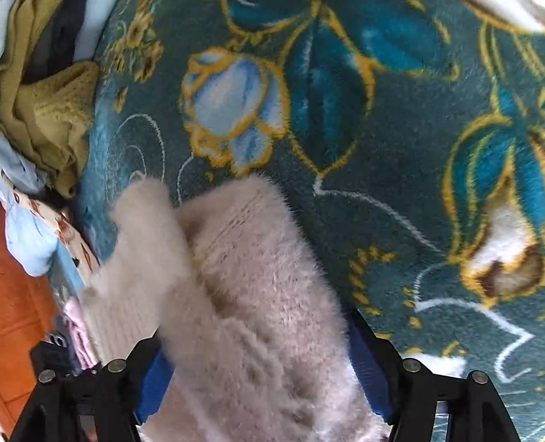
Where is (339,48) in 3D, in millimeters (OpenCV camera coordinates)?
(28, -71, 86)

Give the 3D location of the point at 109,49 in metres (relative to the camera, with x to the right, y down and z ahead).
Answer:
(-0.170, -0.190, 0.191)

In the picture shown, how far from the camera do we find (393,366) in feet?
0.23

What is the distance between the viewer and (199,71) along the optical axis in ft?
0.43

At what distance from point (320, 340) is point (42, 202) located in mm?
420

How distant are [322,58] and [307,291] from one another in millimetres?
99

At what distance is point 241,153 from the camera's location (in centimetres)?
12.4

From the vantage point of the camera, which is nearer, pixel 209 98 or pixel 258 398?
pixel 258 398

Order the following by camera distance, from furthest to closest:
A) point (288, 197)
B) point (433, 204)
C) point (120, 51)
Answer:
point (120, 51) → point (288, 197) → point (433, 204)

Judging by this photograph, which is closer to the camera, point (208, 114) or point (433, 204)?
point (433, 204)

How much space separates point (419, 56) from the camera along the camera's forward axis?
0.227ft

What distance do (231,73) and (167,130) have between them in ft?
0.20

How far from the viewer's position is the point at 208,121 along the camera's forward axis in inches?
5.23

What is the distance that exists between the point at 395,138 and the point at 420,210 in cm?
2.7

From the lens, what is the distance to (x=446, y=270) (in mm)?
80

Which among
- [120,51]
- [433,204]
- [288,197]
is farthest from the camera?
[120,51]

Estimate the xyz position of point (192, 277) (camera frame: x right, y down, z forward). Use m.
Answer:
(-0.034, 0.024, 0.104)

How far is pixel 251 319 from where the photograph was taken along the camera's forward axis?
10.1cm

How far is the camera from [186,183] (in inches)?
5.99

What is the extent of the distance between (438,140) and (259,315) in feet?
0.32

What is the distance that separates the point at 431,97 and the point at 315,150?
0.05m

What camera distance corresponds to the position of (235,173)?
129mm

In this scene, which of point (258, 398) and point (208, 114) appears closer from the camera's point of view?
point (258, 398)
